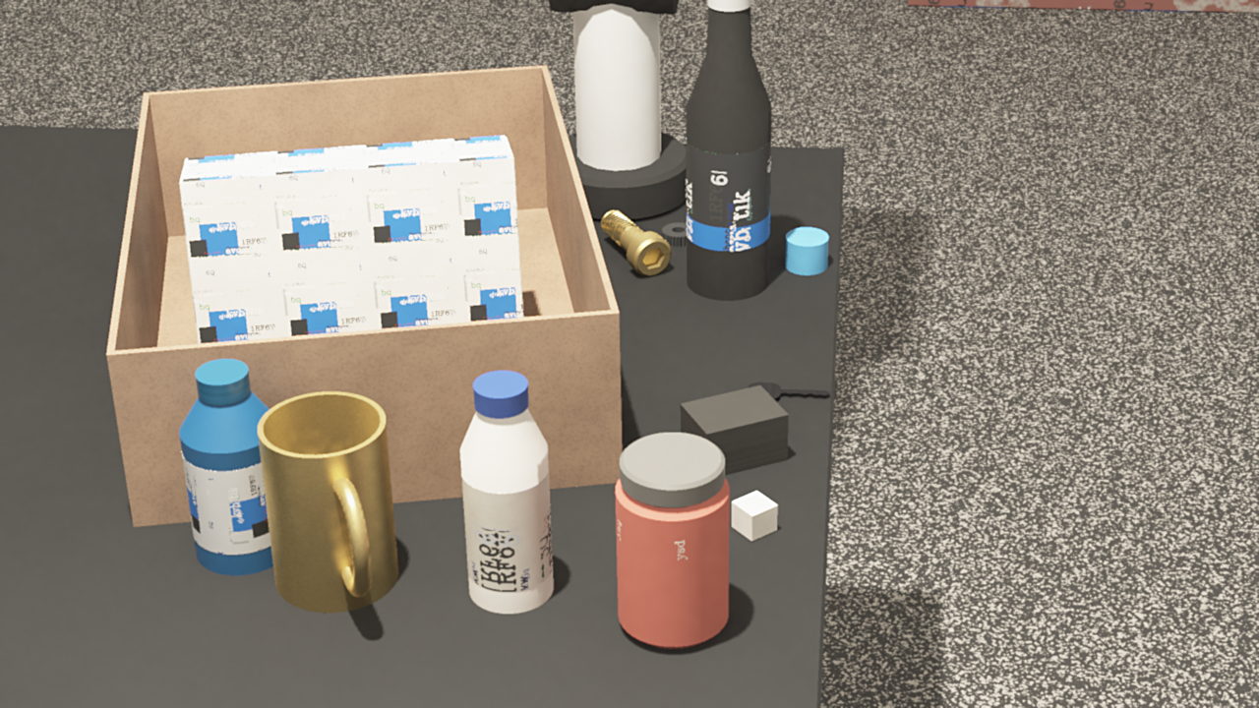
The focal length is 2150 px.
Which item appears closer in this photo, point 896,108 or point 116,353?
point 116,353

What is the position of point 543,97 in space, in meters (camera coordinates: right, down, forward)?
(-0.065, -0.194, 1.630)

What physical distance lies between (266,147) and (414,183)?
0.913ft

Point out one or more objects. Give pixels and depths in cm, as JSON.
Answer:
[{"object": "bottle", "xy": [728, 162], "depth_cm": 149.3}, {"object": "bolt", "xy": [637, 244], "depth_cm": 156.8}]

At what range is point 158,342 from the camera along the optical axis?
150.0 cm

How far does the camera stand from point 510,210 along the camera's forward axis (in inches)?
55.03

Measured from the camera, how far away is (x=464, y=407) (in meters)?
1.297

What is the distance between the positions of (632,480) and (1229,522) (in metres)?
1.552

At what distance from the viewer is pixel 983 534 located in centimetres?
250.9

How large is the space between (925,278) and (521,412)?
1964 mm

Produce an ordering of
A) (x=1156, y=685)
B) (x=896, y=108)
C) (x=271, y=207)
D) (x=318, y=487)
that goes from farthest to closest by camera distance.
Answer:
1. (x=896, y=108)
2. (x=1156, y=685)
3. (x=271, y=207)
4. (x=318, y=487)

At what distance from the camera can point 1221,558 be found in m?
2.459

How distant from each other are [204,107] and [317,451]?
0.444 m

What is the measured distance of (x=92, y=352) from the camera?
58.88 inches

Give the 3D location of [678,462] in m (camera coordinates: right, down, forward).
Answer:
(0.026, 0.058, 1.155)

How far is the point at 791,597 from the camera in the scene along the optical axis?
1.231 metres

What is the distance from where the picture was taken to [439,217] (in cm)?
139.3

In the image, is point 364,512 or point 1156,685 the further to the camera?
point 1156,685
